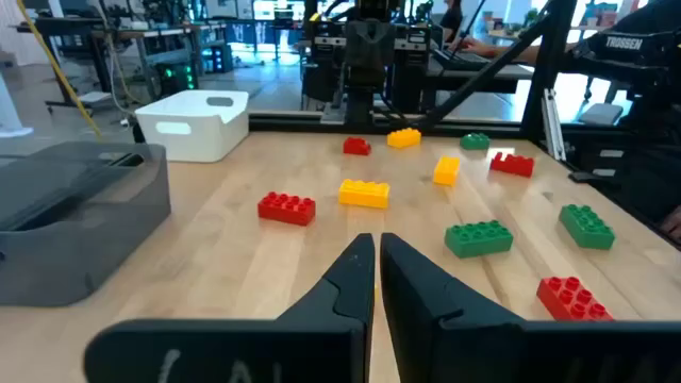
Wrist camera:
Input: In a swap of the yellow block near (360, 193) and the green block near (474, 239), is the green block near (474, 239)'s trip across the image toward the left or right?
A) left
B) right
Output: A)
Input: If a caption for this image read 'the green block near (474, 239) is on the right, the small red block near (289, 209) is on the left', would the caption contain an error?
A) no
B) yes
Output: A)
